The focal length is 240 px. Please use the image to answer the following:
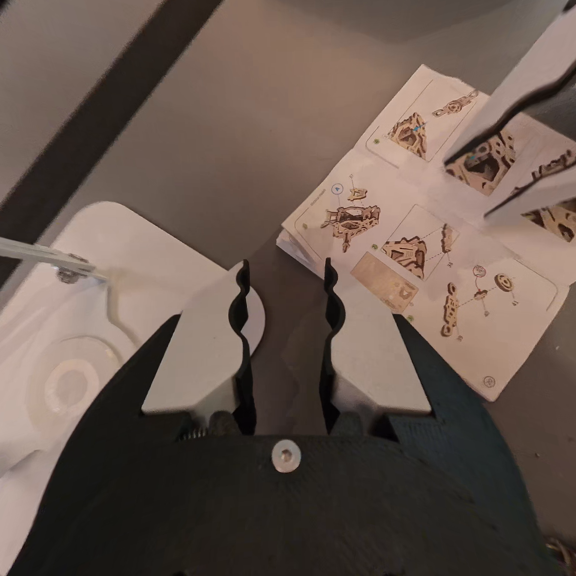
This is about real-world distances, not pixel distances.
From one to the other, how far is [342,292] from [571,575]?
18.6 cm

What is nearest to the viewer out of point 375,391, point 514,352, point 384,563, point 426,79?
point 384,563

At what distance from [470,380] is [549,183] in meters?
0.111

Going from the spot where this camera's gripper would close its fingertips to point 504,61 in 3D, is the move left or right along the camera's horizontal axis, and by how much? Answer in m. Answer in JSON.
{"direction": "right", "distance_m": 0.160}

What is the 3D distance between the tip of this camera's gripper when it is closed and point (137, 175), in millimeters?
141

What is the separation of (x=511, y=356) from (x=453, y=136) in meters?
0.151

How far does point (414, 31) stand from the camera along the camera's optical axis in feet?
0.619

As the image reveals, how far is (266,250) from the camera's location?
0.170 m

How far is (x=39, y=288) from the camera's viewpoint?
0.172 meters

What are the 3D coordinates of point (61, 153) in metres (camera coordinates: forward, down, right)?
(0.195, -0.109, -0.183)

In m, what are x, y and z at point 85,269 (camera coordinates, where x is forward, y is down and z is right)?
(0.152, -0.012, -0.128)

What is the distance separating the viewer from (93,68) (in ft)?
0.676

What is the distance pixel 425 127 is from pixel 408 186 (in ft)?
0.136

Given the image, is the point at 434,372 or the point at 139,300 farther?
the point at 139,300

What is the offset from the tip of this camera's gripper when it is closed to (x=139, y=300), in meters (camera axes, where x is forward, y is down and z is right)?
(0.015, 0.024, -0.102)

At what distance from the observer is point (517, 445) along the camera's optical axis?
0.139 meters

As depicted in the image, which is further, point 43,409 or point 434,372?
point 43,409

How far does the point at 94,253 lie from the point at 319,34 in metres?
0.245

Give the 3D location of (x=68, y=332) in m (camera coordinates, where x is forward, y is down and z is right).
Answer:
(0.162, 0.030, -0.147)

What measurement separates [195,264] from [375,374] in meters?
0.140

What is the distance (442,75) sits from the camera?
0.180 meters

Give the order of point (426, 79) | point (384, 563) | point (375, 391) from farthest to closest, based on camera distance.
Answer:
point (426, 79), point (375, 391), point (384, 563)

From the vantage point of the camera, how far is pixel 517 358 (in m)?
0.147

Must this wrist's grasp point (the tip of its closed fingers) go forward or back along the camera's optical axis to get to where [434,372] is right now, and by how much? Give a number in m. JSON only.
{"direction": "back", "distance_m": 0.081}

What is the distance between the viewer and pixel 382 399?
0.208ft

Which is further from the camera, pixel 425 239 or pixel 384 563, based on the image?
pixel 425 239

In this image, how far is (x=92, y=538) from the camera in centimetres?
3.9
